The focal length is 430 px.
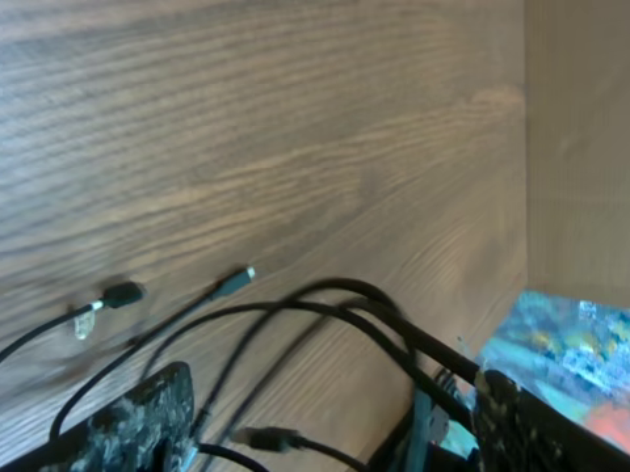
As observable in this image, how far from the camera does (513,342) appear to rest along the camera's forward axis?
100.1 centimetres

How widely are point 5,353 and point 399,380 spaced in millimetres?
419

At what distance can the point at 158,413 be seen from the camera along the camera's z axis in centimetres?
7.9

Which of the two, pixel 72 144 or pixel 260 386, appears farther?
pixel 260 386

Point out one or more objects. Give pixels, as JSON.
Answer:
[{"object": "cables", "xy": [311, 308]}]

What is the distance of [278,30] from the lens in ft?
1.09

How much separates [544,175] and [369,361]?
0.57 m

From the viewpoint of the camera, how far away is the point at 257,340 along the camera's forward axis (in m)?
0.35

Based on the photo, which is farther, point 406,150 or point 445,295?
point 445,295

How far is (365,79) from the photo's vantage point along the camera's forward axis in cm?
41.9

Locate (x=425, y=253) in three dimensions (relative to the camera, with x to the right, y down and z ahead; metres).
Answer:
(0.144, 0.023, 0.546)

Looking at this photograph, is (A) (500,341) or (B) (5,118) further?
(A) (500,341)

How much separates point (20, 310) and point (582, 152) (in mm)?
848

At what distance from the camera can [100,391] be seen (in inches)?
10.28

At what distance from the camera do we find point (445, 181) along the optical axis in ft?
1.86

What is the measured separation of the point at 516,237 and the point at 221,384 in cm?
68.6

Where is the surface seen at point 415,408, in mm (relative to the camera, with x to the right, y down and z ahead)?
(133, 228, 555)

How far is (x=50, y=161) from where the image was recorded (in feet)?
0.76
